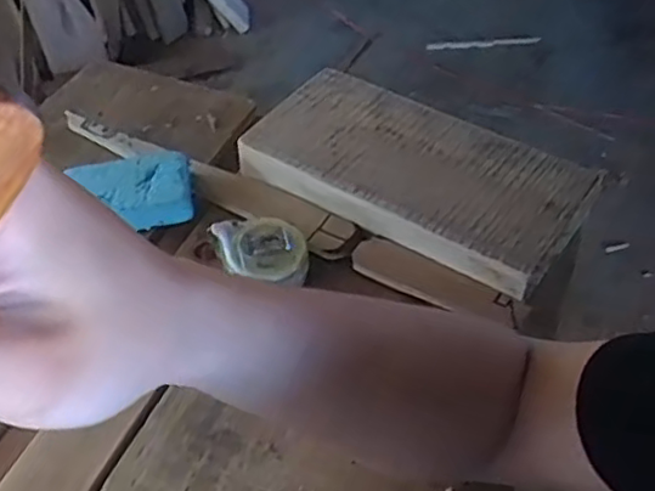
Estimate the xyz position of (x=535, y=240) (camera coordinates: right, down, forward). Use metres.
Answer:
(0.151, -0.004, 0.531)

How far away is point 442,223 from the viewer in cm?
53.9

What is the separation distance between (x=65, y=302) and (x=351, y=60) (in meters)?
2.29

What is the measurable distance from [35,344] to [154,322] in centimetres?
4.2

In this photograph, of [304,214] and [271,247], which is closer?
[271,247]

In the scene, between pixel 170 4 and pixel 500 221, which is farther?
pixel 170 4

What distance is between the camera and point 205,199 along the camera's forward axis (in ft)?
2.01

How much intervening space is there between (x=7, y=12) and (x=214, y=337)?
2.35 m

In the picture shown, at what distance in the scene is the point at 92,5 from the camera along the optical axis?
229.8 cm

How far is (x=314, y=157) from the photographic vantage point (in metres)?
0.58

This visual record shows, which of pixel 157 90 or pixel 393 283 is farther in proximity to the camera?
pixel 157 90

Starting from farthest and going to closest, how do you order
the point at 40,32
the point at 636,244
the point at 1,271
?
1. the point at 40,32
2. the point at 636,244
3. the point at 1,271

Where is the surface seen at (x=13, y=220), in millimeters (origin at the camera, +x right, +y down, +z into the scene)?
(-74, -6, 175)

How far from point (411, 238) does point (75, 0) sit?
1.98m

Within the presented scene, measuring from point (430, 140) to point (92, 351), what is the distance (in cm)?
45.0

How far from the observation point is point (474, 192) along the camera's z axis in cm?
56.4

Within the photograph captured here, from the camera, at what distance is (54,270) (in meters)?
0.18

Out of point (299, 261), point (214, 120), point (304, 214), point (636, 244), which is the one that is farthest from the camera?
point (636, 244)

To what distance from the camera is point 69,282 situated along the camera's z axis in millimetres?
185

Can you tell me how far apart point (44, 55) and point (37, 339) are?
90.91 inches

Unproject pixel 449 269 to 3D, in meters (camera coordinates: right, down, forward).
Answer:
(0.089, 0.017, 0.541)

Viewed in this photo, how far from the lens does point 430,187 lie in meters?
0.56

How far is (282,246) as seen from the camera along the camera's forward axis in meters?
0.53
